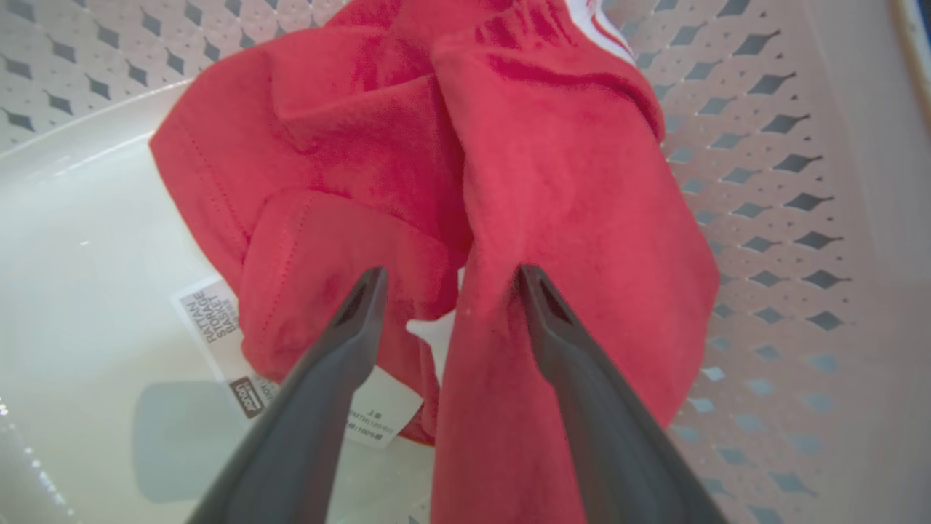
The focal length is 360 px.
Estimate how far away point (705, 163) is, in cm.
12.0
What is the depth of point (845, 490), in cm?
8.5
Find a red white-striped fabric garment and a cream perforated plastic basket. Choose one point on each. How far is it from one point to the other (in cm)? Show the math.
Red white-striped fabric garment: at (567, 183), depth ≈ 10.7 cm
Cream perforated plastic basket: at (764, 219), depth ≈ 11.2 cm
Difference in the image plane ≈ 6.6 cm
Depth difference = 11.2 - 10.7 = 0.5 cm
Total distance = √(difference in the image plane² + depth difference²) = √(6.6² + 0.5²) = 6.6 cm
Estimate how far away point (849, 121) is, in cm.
8.7
